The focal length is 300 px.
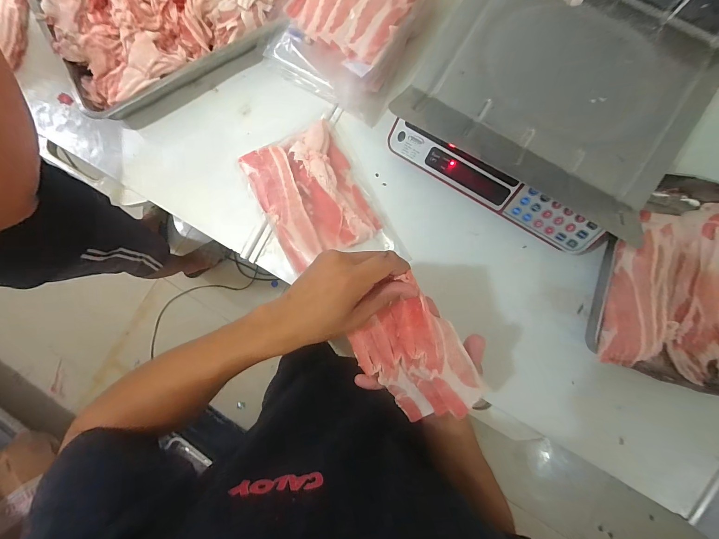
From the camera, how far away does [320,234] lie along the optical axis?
1.693 feet

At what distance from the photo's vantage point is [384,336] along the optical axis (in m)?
0.329

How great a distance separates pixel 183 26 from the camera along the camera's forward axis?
50.6cm

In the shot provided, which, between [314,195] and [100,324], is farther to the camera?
[100,324]

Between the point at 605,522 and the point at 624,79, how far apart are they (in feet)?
5.759

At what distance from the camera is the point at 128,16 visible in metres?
0.469

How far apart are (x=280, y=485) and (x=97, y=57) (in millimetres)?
706

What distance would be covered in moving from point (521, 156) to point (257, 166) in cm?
39.5

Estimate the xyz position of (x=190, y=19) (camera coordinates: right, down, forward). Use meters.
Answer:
(-0.277, -0.410, 0.497)

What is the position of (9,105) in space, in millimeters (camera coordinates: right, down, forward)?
(-499, -233, 432)

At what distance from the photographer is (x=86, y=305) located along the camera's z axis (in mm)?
1647

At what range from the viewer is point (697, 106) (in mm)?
369

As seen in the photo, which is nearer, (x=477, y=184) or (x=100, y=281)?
(x=477, y=184)

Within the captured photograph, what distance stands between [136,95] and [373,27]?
402 millimetres

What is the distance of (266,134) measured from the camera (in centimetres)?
53.9

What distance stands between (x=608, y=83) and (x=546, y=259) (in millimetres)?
265

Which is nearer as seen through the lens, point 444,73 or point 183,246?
point 444,73

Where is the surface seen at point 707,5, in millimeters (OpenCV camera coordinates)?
(430, -326, 374)

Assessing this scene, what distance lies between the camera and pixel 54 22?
51.5cm

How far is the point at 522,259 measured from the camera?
0.493m

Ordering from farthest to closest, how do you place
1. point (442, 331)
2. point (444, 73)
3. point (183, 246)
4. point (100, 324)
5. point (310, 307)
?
point (100, 324) > point (183, 246) > point (444, 73) > point (442, 331) > point (310, 307)

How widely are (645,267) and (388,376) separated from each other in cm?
40.7

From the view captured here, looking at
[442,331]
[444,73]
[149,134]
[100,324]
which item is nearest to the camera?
[442,331]
